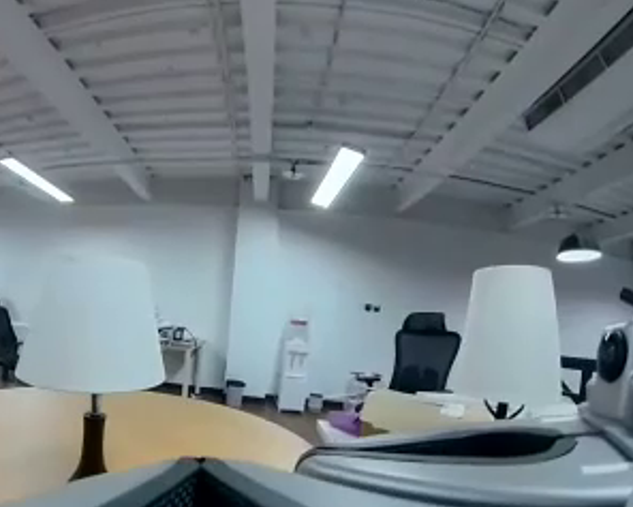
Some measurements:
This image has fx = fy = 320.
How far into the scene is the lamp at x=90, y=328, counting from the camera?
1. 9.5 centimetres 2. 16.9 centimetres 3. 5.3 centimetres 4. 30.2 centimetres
4

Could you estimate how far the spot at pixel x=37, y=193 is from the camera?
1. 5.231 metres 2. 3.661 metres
2

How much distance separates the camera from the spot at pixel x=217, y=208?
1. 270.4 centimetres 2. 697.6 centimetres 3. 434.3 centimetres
3

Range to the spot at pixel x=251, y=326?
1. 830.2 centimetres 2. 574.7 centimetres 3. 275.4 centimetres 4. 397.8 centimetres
4

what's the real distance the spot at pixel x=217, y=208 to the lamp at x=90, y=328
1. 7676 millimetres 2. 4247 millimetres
2

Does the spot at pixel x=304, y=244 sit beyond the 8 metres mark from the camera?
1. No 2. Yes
1

